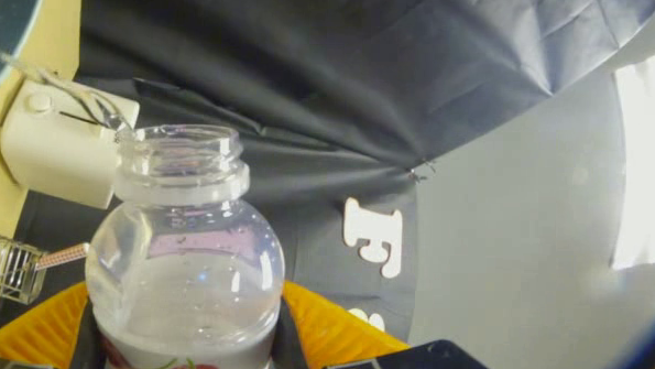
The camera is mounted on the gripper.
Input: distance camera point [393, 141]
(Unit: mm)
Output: around 1385 millimetres
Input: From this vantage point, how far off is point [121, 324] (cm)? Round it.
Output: around 9 centimetres
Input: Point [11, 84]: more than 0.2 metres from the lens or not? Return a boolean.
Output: true
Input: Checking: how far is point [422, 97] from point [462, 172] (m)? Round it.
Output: around 0.69 metres
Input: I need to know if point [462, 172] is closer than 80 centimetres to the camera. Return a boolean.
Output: false
